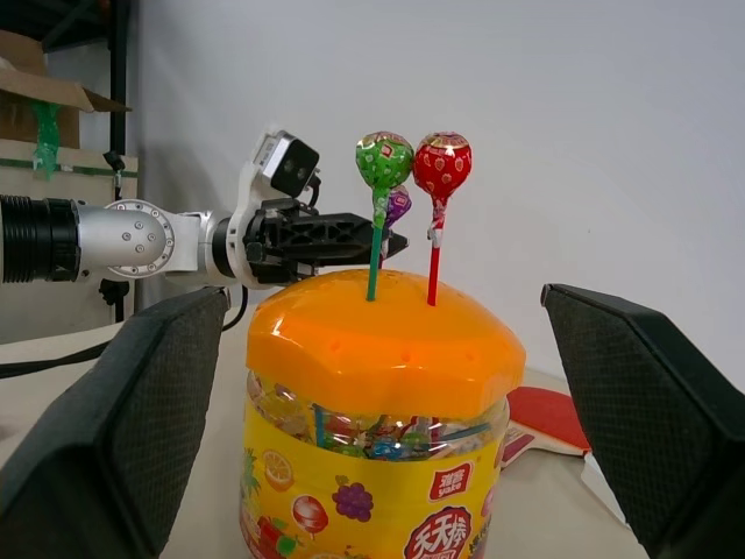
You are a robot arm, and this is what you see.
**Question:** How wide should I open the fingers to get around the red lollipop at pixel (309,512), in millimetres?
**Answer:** 18 millimetres or so.

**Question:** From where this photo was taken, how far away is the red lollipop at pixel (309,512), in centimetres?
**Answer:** Approximately 21.5 centimetres.

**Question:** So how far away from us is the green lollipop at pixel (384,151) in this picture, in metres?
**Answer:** Estimated at 0.193 metres.

